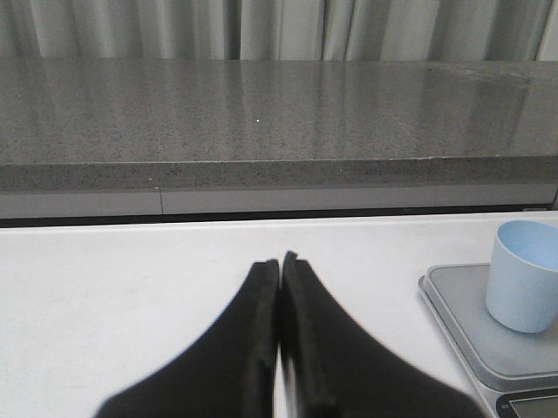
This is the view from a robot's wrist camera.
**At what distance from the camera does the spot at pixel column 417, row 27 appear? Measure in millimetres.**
around 1129mm

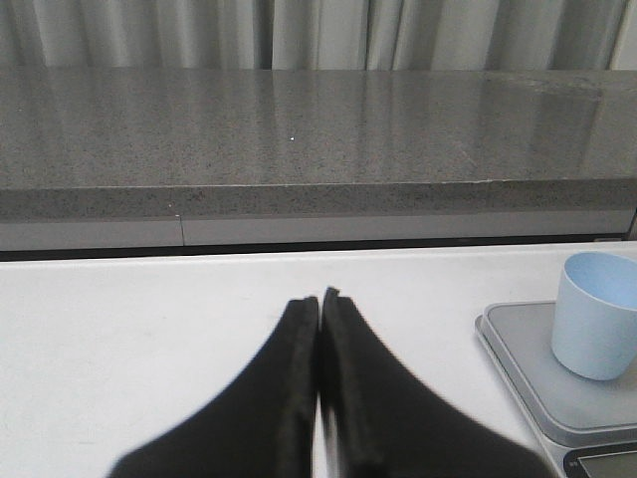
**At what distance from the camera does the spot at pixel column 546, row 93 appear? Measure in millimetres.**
around 968mm

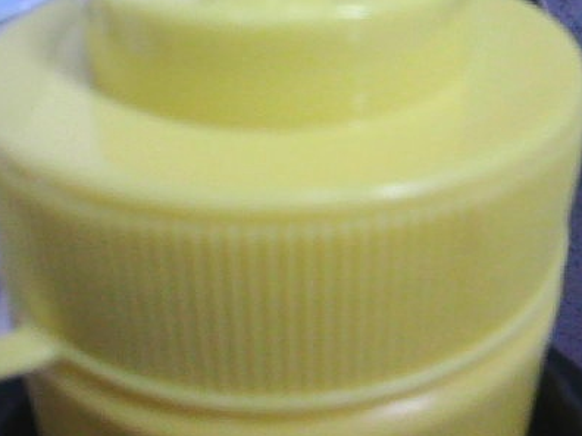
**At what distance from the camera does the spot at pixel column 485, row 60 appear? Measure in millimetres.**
around 70mm

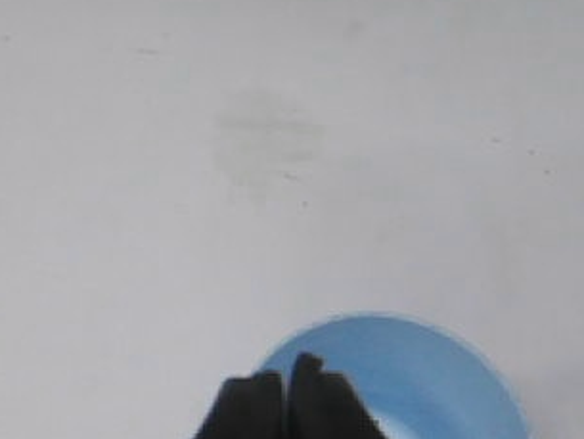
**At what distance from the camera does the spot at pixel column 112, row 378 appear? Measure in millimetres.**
around 314mm

